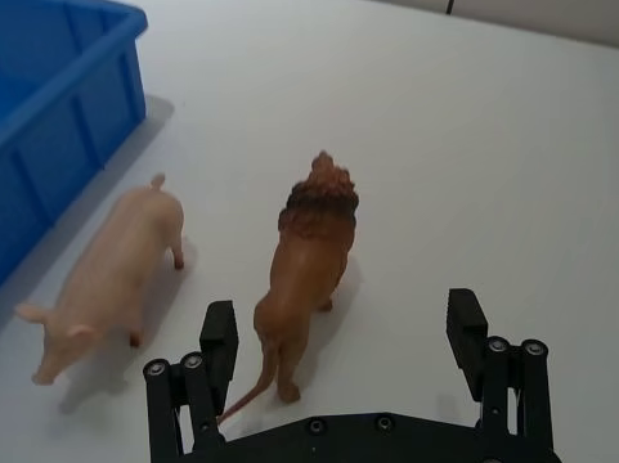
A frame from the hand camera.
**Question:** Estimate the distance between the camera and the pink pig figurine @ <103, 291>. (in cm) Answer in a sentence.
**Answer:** The pink pig figurine @ <103, 291> has a depth from the camera of 19.4 centimetres.

